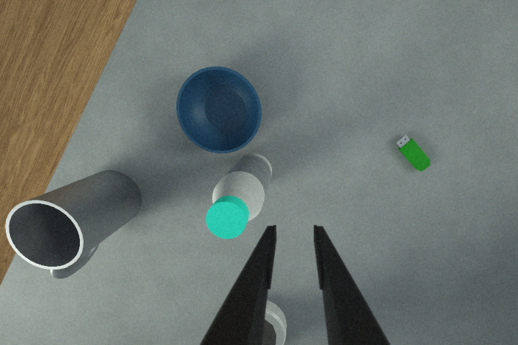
Camera-to-bottle range? 22 centimeters
Robot: what's my move to the bowl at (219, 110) in my own frame, on all axes? Left 9 centimeters / up 4 centimeters / forward 22 centimeters
Which way is the plug, left or right of the gripper jaws? Right
Is the mug less than 50 centimeters away from the gripper tips or not? True or false? True
gap between jaw tips and point (229, 243)? 28 centimeters
How far in front of the tool tip does the plug sit along the gripper's axis, ignoring sideways offset? 22 centimeters
With depth held fixed, what translation aligns the gripper with point (185, 32)? Left 12 centimeters / up 12 centimeters
In the left-right direction, how far is the bottle from the fingers? Left 4 centimeters
